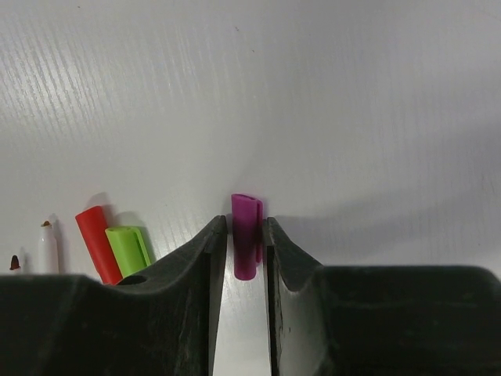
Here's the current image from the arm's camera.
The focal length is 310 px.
Prompt: If you stuck a marker halfway between the magenta cap at (246, 207) and the green cap at (126, 238), which side of the marker would the magenta cap at (246, 207) be on, left or right?
Response: right

Prompt: Which way in the image should the magenta cap at (246, 207) be dragged so it ends up nearer the green cap at (126, 238), right or left?
Response: left

